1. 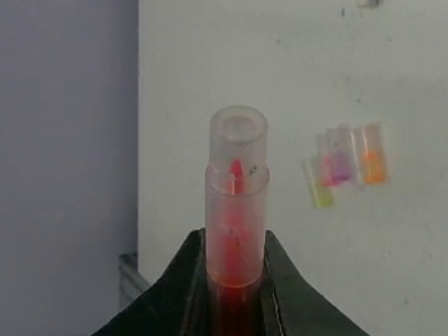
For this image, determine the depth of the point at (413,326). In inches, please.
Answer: 15.0
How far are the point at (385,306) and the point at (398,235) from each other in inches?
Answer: 2.1
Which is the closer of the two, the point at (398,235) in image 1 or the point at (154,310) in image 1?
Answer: point at (154,310) in image 1
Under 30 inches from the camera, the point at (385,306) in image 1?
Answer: yes
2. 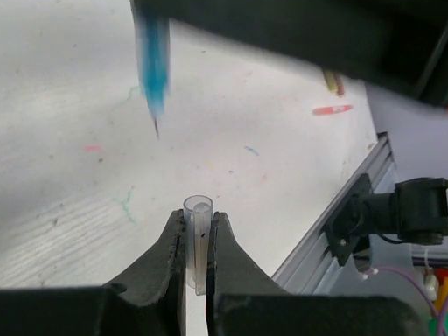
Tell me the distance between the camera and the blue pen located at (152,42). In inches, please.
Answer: 3.7
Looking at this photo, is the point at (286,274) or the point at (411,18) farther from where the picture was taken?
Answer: point at (286,274)
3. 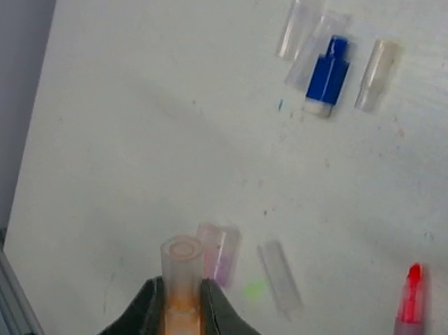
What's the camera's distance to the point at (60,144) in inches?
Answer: 18.9
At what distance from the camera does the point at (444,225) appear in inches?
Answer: 7.8
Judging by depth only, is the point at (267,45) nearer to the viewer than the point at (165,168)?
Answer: yes
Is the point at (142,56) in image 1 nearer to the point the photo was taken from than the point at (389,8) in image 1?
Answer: no
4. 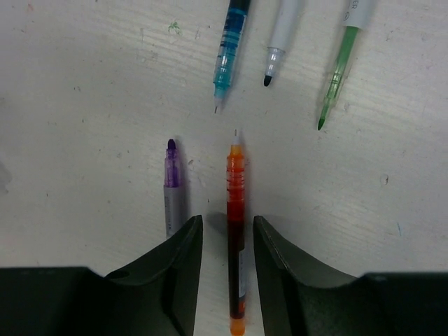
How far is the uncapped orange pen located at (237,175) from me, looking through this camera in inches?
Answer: 5.6
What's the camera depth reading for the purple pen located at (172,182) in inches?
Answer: 6.0
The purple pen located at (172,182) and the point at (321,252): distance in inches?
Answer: 3.5
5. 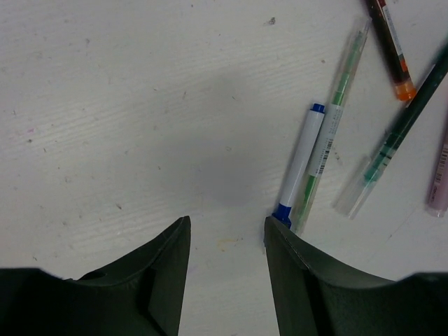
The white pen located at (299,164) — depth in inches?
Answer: 7.4
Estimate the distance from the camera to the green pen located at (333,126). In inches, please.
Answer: 7.0
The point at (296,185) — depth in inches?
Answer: 7.5
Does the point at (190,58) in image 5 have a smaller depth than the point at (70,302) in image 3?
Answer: yes
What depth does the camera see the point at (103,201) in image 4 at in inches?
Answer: 6.7
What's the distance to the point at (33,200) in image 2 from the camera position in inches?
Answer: 7.9
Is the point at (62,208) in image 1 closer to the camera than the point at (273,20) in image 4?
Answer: no
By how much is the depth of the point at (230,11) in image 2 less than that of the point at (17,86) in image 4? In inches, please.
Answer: 3.1
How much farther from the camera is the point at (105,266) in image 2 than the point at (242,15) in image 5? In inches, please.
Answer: 2.5
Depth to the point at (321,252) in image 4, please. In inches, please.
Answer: 5.9
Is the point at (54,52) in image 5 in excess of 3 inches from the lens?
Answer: yes
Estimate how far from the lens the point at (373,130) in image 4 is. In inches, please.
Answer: 5.2
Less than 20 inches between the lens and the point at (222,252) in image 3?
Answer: yes
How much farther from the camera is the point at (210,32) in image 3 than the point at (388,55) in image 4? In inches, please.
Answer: 7.5
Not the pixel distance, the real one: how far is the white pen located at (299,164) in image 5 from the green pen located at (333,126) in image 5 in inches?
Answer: 1.3
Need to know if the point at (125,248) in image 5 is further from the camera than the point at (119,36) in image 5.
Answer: yes
